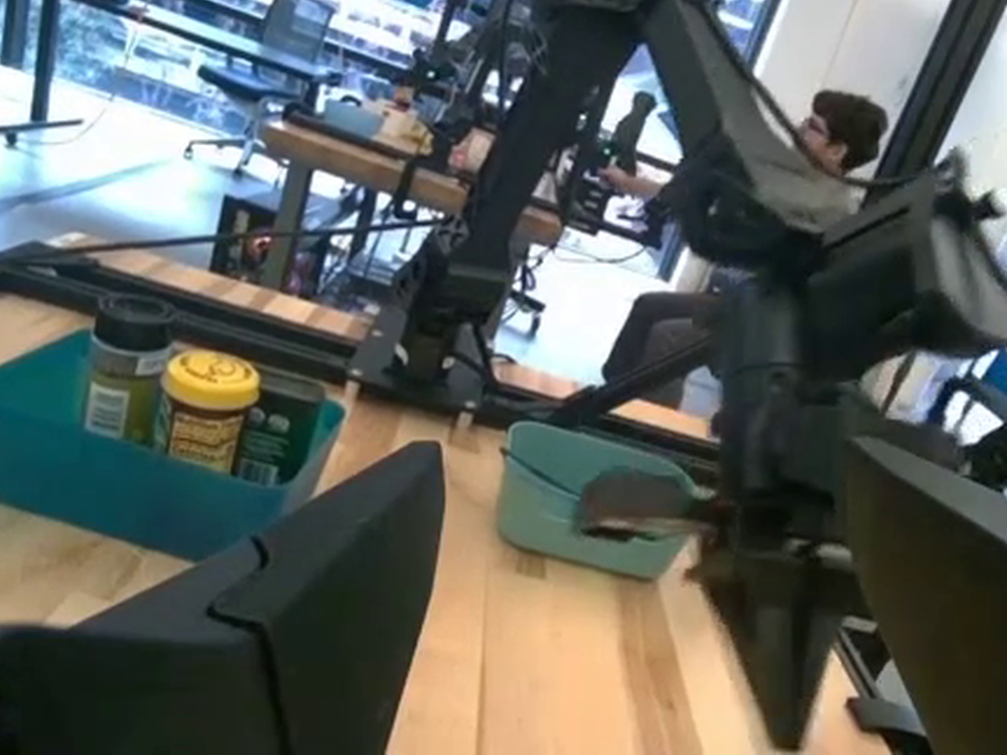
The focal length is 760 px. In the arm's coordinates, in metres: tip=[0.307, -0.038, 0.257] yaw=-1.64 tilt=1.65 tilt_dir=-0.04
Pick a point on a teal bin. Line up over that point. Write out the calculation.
Teal bin: pixel (54, 471)
Spot straight below the gripper: below the image
Error right in the image ≈ -0.247 m
Error up in the image ≈ 0.280 m
Image right, in the arm's axes = (cos(yaw), sin(yaw)) = (cos(-1.64), sin(-1.64)) = (-0.069, -0.998)
Image up, in the arm's axes = (-sin(yaw), cos(yaw)) = (0.998, -0.069)
Move = error right × image right + error up × image up = -0.247 × (-0.069, -0.998) + 0.280 × (0.998, -0.069) = (0.296, 0.227) m
New position = tip + move = (0.307, -0.038) + (0.296, 0.227) = (0.603, 0.189) m
Length of the move = √(0.296² + 0.227²) = 0.373 m
Lined up before the move (within 0.02 m)? 0.373 ≥ 0.02, so no
